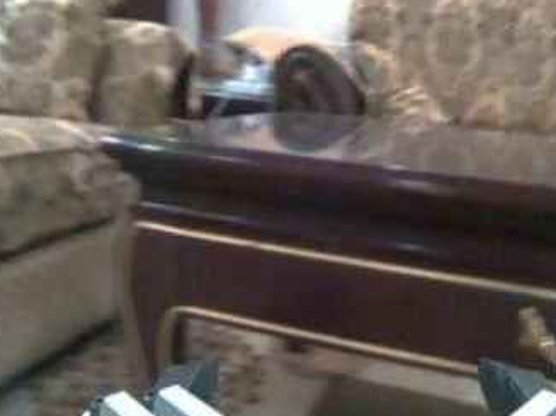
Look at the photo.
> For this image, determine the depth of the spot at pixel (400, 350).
roughly 2.5 feet
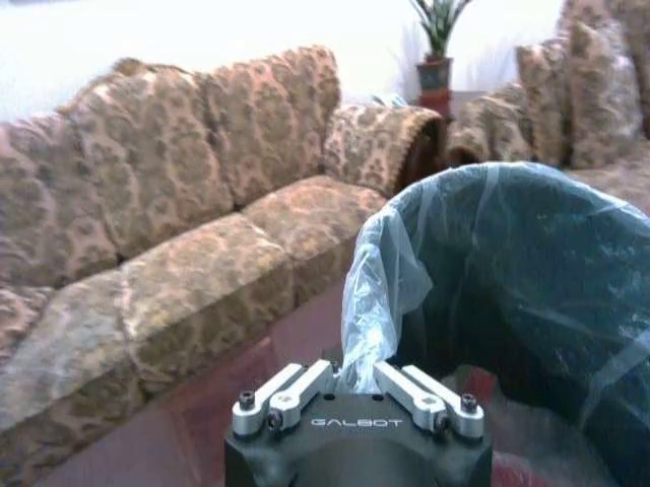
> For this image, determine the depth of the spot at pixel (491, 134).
roughly 4.4 feet
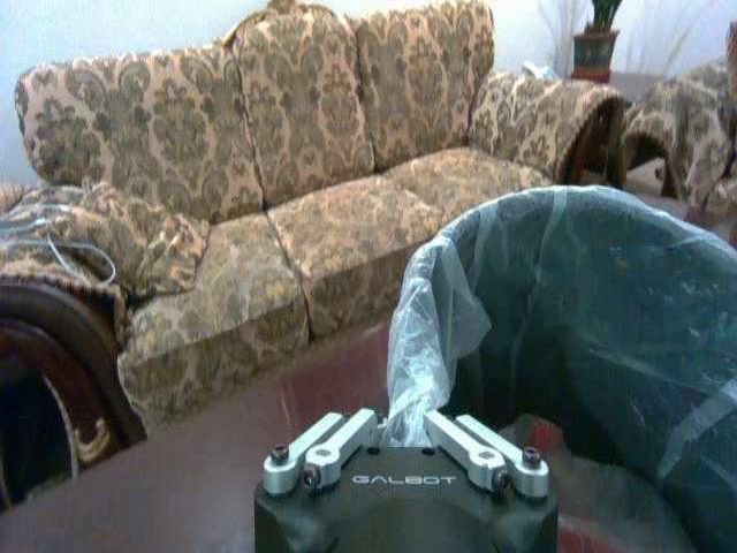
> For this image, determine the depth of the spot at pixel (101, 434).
roughly 3.5 feet
